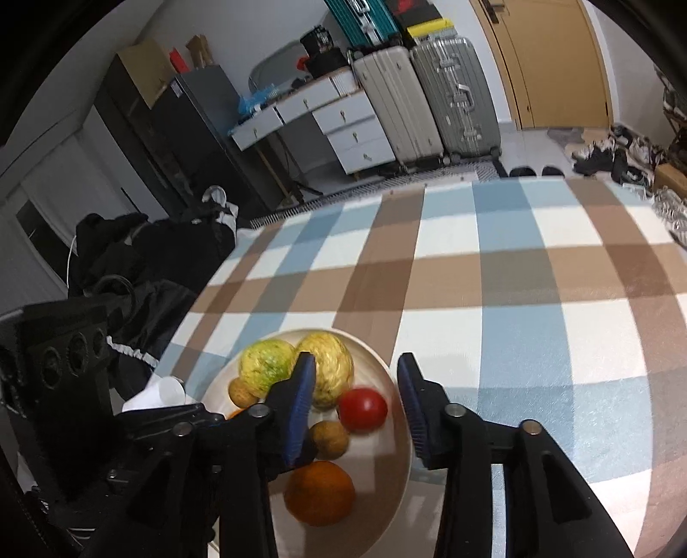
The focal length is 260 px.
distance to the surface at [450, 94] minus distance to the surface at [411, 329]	81.4 centimetres
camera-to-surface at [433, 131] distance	123.6 centimetres
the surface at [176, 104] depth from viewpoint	123.3 centimetres
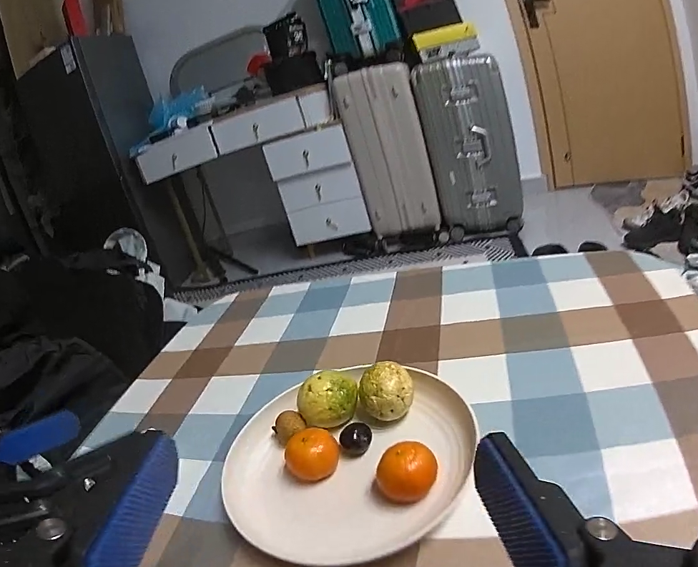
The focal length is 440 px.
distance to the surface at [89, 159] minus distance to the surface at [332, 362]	141.3 centimetres
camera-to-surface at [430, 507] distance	26.2 centimetres
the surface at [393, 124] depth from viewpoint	165.8 centimetres
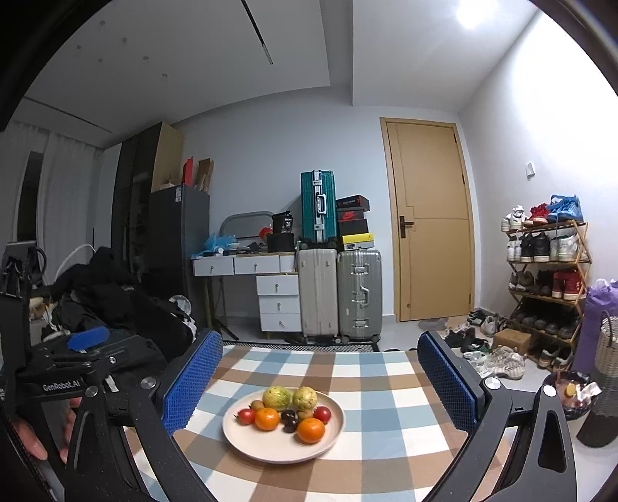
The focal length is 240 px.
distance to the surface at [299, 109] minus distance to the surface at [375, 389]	189.2 centimetres
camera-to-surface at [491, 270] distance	198.6 centimetres
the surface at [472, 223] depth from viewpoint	222.1 centimetres
